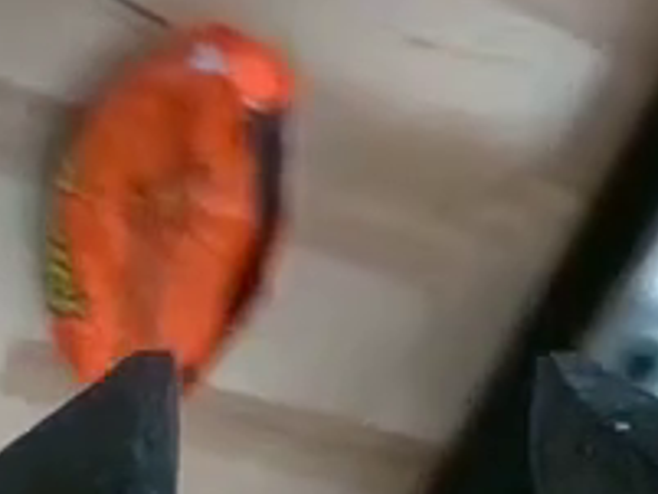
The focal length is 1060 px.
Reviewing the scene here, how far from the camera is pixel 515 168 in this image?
20.6cm

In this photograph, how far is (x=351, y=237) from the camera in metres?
0.201

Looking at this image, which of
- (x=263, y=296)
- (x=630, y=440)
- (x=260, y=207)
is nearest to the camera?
(x=630, y=440)

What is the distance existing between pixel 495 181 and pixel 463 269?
1.9cm

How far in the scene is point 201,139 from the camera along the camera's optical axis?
166 millimetres

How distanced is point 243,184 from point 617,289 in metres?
0.076

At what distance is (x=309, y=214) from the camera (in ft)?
0.643

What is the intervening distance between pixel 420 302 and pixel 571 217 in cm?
3.5

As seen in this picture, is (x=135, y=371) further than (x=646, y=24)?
No

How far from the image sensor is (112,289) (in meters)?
0.176

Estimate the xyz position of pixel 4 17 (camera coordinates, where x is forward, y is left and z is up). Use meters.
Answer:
(0.163, 0.050, 0.036)

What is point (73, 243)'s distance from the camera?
173 mm

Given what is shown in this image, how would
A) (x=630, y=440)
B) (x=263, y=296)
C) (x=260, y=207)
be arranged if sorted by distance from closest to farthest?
(x=630, y=440) → (x=260, y=207) → (x=263, y=296)

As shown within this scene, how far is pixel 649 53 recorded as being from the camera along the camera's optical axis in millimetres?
204

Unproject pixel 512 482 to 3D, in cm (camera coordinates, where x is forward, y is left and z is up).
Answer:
(21.6, -3.6, -4.7)

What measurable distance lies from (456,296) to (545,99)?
1.68 inches

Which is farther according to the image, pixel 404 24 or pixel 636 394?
pixel 404 24

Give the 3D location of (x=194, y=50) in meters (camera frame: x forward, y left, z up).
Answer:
(0.164, 0.021, 0.030)

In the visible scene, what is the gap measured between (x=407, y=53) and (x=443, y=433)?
86mm

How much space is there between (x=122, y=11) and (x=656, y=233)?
4.04 inches

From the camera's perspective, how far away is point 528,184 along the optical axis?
20.8cm

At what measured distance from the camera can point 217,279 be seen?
0.177 meters
